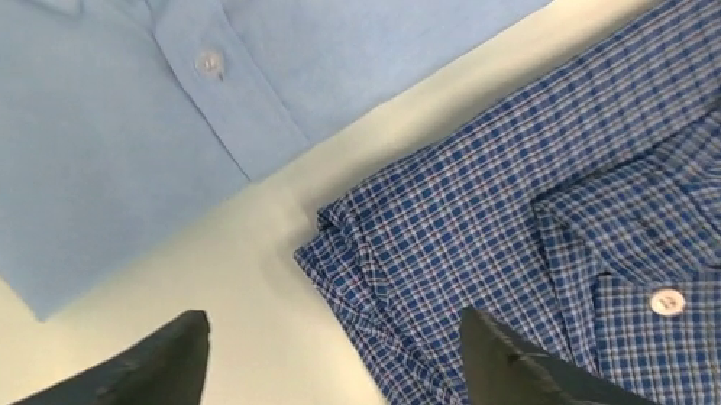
Prompt: Checking alignment with the pale blue shirt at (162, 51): does the arm go left or right?
Response: Left.

Prompt: Compute the lateral displacement of the checked cloth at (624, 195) from the center of the fingertips. Round it. Write numbers in words.
Response: Right by twelve centimetres.

Prompt: Checking: how far is the checked cloth from my camera right now? Round it. Write numbers in words.
Response: Twenty-four centimetres.

